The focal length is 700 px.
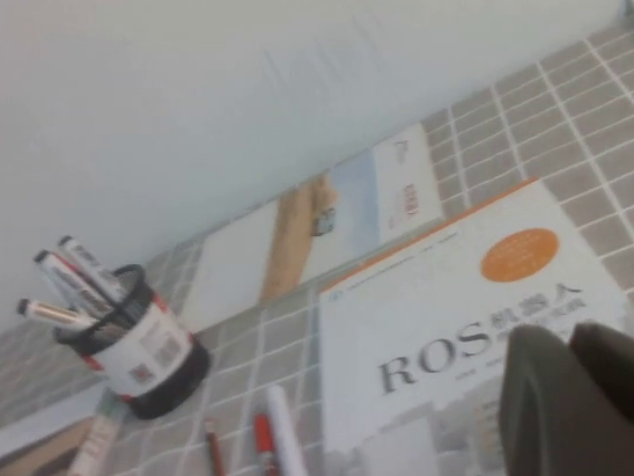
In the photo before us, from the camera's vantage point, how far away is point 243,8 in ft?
2.35

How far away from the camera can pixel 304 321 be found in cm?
56.7

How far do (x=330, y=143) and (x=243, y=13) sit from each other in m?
0.17

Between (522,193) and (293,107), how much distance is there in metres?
0.34

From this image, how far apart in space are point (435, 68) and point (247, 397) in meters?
0.41

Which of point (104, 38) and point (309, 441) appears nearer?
point (309, 441)

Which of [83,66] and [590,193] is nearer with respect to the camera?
[590,193]

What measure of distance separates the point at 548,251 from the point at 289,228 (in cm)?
33.9

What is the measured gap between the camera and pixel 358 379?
440mm

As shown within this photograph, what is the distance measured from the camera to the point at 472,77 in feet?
2.46

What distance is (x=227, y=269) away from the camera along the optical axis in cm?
73.9

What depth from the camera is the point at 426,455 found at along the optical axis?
35.9cm

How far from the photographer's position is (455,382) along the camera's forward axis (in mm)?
389

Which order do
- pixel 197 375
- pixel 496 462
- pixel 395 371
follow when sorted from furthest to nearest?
pixel 197 375, pixel 395 371, pixel 496 462

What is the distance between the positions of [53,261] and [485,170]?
1.195ft

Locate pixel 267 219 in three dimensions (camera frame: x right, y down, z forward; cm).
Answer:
(-5.6, -2.1, 78.7)

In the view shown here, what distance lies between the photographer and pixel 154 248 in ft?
2.95

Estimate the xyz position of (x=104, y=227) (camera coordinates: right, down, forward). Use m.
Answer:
(-0.271, -0.013, 0.887)

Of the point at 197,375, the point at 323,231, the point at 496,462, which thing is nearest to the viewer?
the point at 496,462

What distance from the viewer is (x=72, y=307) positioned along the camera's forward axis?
22.47 inches

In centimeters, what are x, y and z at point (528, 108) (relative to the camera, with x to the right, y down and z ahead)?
(19.4, -12.0, 66.0)

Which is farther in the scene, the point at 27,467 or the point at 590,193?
the point at 27,467

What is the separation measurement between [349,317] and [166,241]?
1.469 feet
